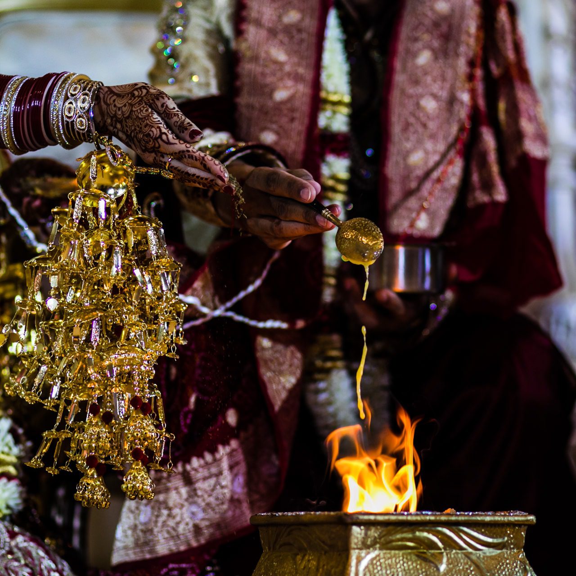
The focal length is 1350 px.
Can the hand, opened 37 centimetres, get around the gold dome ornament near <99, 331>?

yes

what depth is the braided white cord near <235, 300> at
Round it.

approximately 144 centimetres

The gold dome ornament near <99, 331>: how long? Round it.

approximately 31 centimetres

